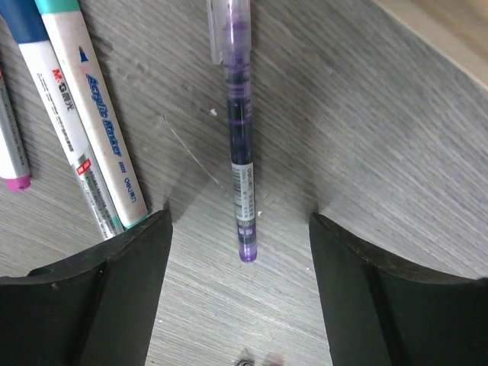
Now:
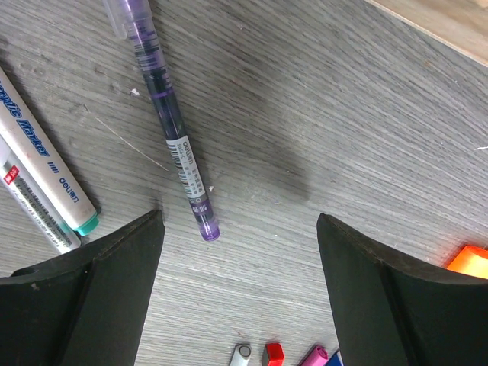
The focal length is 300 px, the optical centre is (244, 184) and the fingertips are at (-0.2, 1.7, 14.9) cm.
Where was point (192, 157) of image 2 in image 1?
[252, 183]
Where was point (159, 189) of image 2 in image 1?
[210, 204]
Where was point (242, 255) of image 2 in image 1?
[271, 279]
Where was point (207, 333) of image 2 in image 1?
[216, 343]
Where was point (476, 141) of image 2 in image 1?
out of view
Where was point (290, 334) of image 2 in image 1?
[294, 362]
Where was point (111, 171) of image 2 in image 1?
[171, 178]
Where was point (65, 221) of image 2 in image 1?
[119, 217]
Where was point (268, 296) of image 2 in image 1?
[284, 323]
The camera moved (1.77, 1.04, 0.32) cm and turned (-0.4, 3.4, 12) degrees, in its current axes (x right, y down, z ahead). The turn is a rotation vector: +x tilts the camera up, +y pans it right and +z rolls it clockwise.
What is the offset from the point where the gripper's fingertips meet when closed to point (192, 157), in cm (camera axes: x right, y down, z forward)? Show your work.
Same point in image 1: (252, 183)
Lens distortion: small
With the camera's turn undone = (252, 183) rotated by (0.4, -3.4, -12) degrees = (234, 181)
Disparity in x = 234 - 192 = 42 px
Pixels from centre = 234 - 244 = -10 px
Depth = (focal length · move right - pixels from centre · move ahead) / disparity = (300 · 1.77 - (-10) · 0.32) / 42 = (531 - (-3.2)) / 42 = 534.2 / 42 = 12.7 cm
Right of the camera = (x - centre x) · depth / focal length = (192 - 244) · 12.7 / 300 = -2.2 cm
Down from the camera = (y - centre y) · depth / focal length = (157 - 184) · 12.7 / 300 = -1.1 cm
From the fingertips = (right, down, depth) - fingertips = (-2.2, -1.1, 12.7) - (-0.2, 1.7, 14.9) = (-2.0, -2.8, -2.2) cm
Is that point where the fingertips would close? no
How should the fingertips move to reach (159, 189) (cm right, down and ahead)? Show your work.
Same point in image 1: (210, 204)
Lens distortion: small
With the camera's turn undone = (210, 204) rotated by (0.4, -3.4, -12) degrees = (197, 211)
Disparity in x = 197 - 159 = 38 px
Pixels from centre = 197 - 244 = -47 px
Depth = (focal length · move right - pixels from centre · move ahead) / disparity = (300 · 1.77 - (-47) · 0.32) / 38 = (531 - (-15.04)) / 38 = 546.04 / 38 = 14.4 cm
Right of the camera = (x - centre x) · depth / focal length = (159 - 244) · 14.4 / 300 = -4.1 cm
Down from the camera = (y - centre y) · depth / focal length = (189 - 184) · 14.4 / 300 = 0.2 cm
From the fingertips = (right, down, depth) - fingertips = (-4.1, 0.2, 14.4) - (-0.2, 1.7, 14.9) = (-3.9, -1.5, -0.5) cm
Is that point where the fingertips would close? maybe
